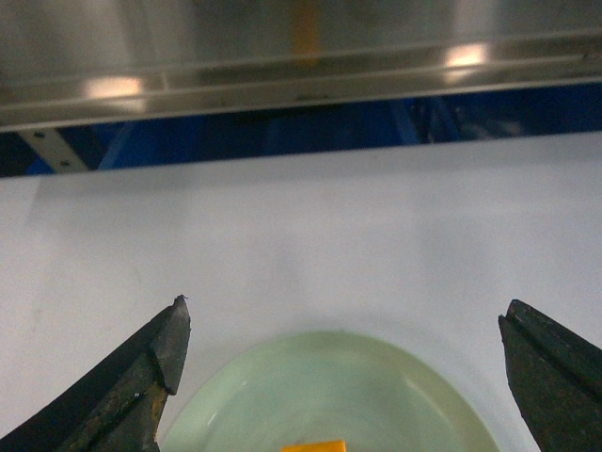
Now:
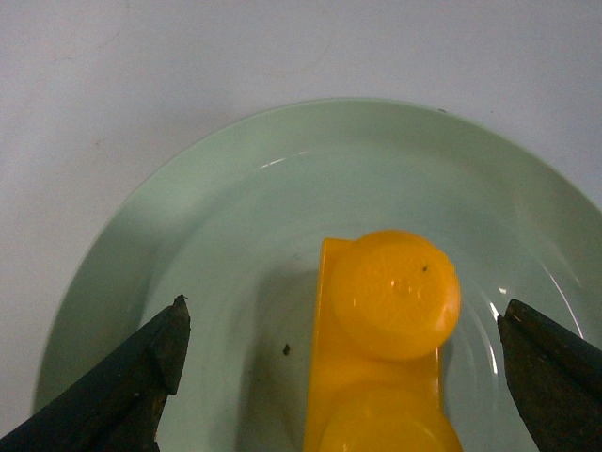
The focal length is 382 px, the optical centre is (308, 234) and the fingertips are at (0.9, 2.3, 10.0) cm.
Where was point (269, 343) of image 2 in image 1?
out of view
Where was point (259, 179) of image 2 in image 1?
[244, 392]
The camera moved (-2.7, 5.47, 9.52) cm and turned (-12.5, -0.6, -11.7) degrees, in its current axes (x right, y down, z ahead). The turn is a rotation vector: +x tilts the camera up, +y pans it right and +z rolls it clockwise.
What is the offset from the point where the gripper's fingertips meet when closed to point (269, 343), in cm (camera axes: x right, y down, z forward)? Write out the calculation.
Match in image 1: out of view, so can't triangulate
Depth by eye ~ 12.2 cm
Right of the camera = (x - centre x) * depth / focal length = (269 - 308) * 12.2 / 382 = -1.2 cm
Down from the camera = (y - centre y) * depth / focal length = (343 - 234) * 12.2 / 382 = 3.5 cm
From the fingertips = (right, down, depth) - fingertips = (-1.2, 3.5, 12.2) - (0.9, 2.3, 10.0) = (-2.1, 1.2, 2.2) cm
If I closed now, would that point be between the fingertips? no
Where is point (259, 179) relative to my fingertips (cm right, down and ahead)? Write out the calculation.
Match in image 1: (244, 392)
Lens distortion: small
Without the rotation = (244, 392) rotated by (12.5, 0.6, 11.7) degrees = (231, 287)
Parallax in y = 287 - 179 = 108 px
Pixels from centre = 287 - 234 = 53 px
Depth = (focal length * move down - pixels from centre * move ahead) / parallax = (382 * 5.47 - 53 * 9.52) / 108 = (2089.54 - 504.56) / 108 = 1584.98 / 108 = 14.7 cm
Right of the camera = (x - centre x) * depth / focal length = (259 - 308) * 14.7 / 382 = -1.9 cm
Down from the camera = (y - centre y) * depth / focal length = (179 - 234) * 14.7 / 382 = -2.1 cm
From the fingertips = (right, down, depth) - fingertips = (-1.9, -2.1, 14.7) - (0.9, 2.3, 10.0) = (-2.8, -4.4, 4.7) cm
If I closed now, would that point be between the fingertips? no
